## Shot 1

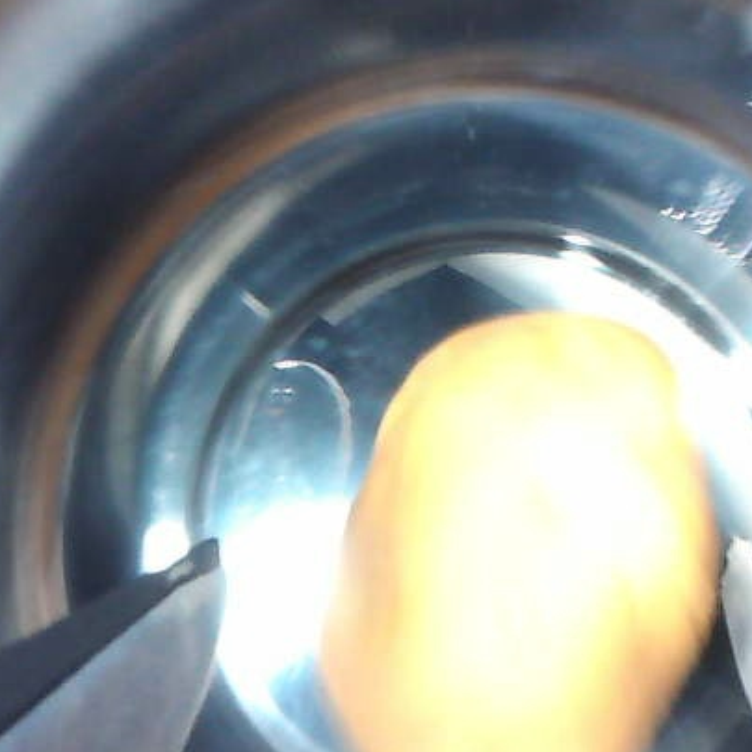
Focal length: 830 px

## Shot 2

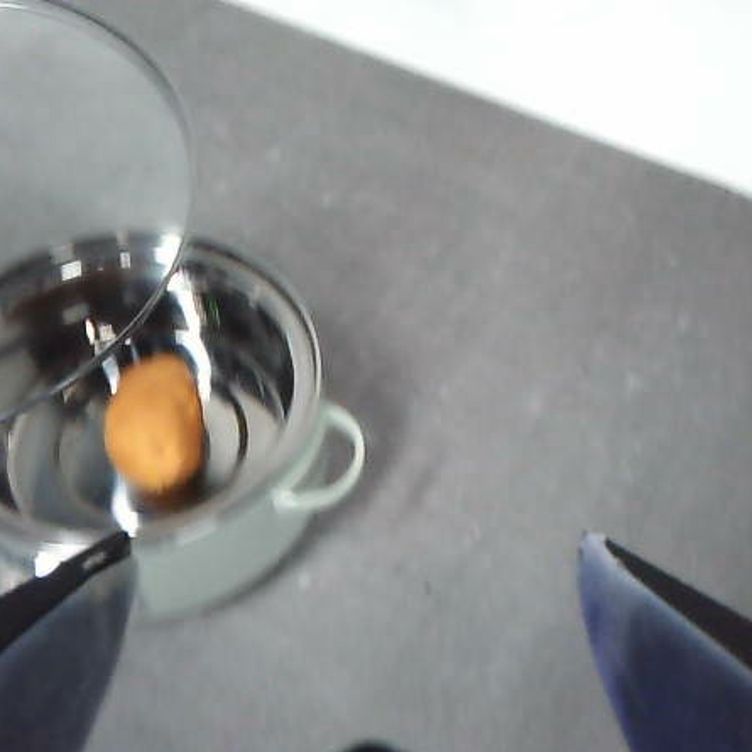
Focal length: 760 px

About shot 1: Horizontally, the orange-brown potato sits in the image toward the right.
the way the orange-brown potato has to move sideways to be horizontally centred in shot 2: right.
